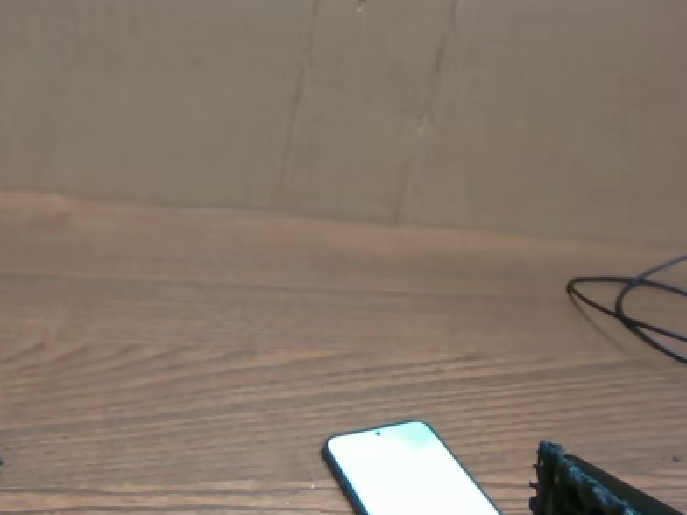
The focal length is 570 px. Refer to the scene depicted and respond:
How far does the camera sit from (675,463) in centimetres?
41.0

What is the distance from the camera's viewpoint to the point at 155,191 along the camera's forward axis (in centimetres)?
59.5

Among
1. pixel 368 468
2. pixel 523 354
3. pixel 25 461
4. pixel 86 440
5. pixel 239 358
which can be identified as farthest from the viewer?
pixel 523 354

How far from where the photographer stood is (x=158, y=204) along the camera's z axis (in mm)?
593

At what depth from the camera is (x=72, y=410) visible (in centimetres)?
31.3

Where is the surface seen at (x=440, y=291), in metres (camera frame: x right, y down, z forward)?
(0.091, 0.033, 0.560)

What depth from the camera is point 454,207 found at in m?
0.715

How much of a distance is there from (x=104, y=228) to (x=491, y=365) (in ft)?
1.194

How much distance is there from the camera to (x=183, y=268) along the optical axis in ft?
1.592

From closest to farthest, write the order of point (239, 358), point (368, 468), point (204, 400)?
point (368, 468), point (204, 400), point (239, 358)

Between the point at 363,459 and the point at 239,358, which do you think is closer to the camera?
the point at 363,459

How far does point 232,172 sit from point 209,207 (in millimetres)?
45

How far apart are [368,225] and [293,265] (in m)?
0.157

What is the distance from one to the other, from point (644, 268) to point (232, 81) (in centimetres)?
53.4

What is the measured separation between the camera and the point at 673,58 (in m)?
0.706

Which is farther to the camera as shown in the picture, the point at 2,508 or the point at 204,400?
the point at 204,400

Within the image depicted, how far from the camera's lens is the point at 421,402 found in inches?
15.86

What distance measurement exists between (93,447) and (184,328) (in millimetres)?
128

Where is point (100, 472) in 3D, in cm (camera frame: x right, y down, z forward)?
(-12.8, 11.3, 28.3)

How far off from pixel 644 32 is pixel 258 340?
1.848ft

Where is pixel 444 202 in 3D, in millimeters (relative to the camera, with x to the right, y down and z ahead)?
(118, -66, 706)

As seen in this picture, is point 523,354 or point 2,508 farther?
point 523,354

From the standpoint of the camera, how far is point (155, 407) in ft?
1.093
